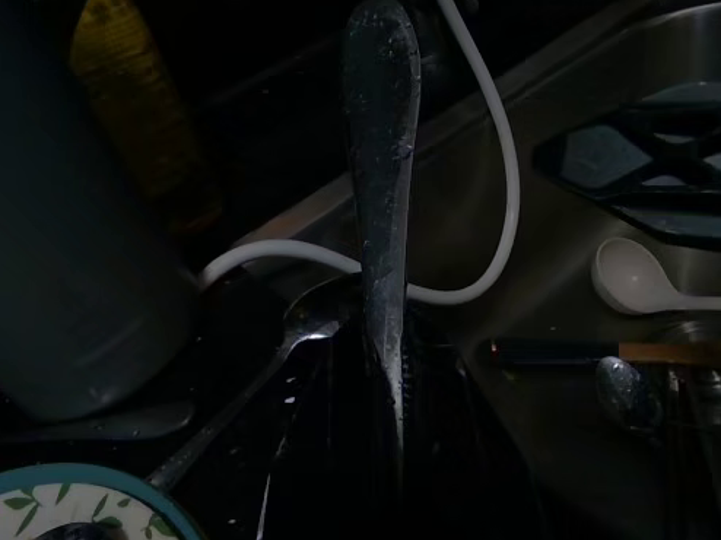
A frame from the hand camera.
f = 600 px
Prompt: Compare the depth of the point at [70, 254] and the wooden-handled utensil at [696, 351]. Which is farther?
Response: wooden-handled utensil at [696, 351]

Prompt: 80 cm: is the spoon at [622, 393] farther than that from the camera?
Response: nope

Prompt: Which sits closer to the camera, the white ladle at [644, 276] or the point at [149, 76], in this frame?
Response: point at [149, 76]

Prompt: How much distance separates the camera from the point at [496, 167]? (Unit: cm) Digits only.
Response: 50.5

